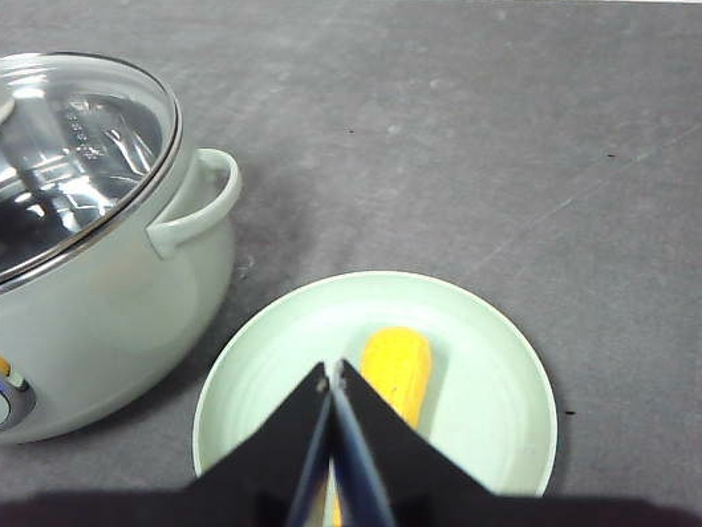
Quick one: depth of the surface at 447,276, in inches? Around 16.9in.
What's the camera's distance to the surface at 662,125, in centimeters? About 51.5cm from the camera.
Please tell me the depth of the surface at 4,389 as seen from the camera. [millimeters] Approximately 301mm.
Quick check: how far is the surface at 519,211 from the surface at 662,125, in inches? About 6.4in.
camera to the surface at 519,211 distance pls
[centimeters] Depth: 46.5cm.
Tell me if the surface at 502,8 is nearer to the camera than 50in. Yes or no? yes
